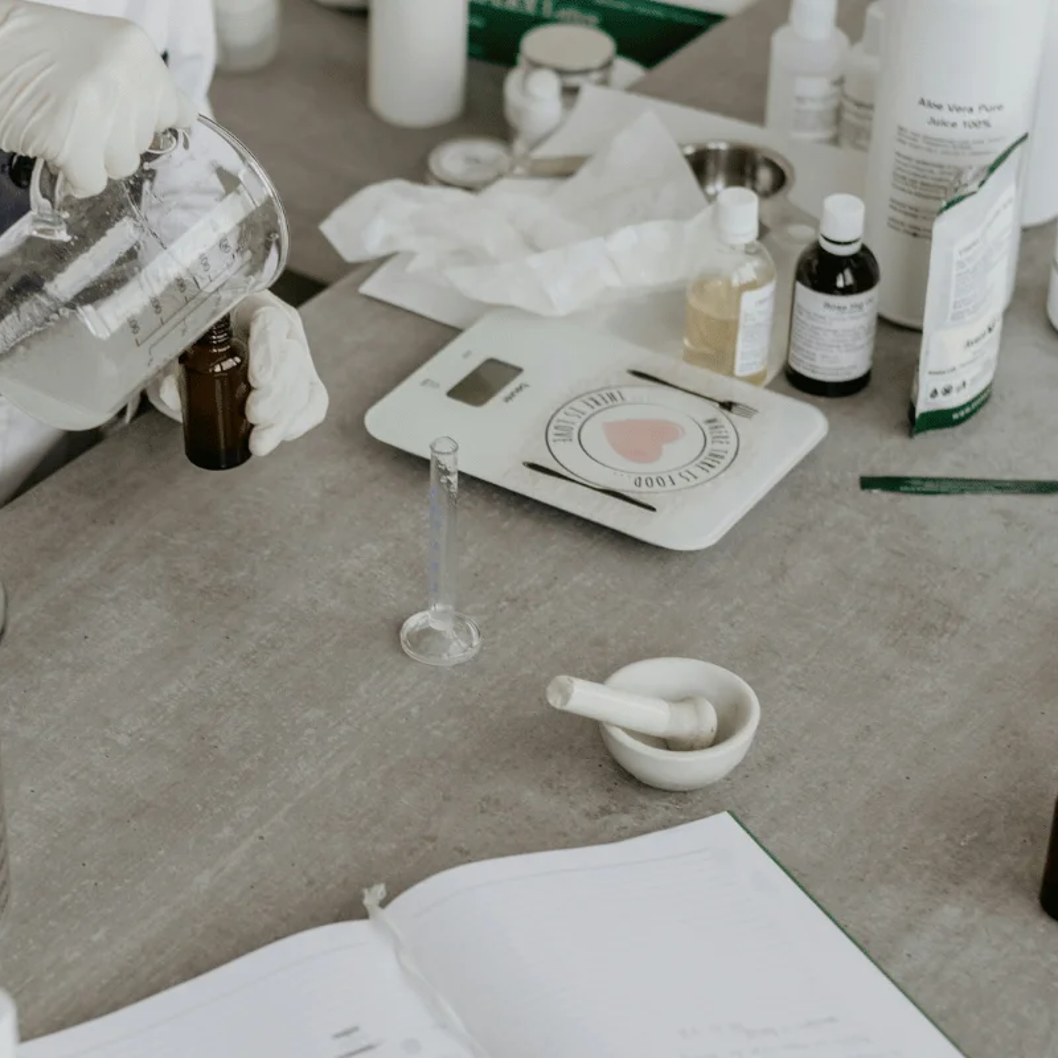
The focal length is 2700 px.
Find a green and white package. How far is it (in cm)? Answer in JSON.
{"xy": [967, 292], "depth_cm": 124.9}
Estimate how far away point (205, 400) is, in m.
1.253
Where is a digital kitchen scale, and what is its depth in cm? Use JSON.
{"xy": [602, 427], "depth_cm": 127.7}
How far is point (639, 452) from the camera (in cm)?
126.0
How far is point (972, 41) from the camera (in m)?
1.261
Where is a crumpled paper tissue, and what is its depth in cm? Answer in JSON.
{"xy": [542, 228], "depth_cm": 141.0}
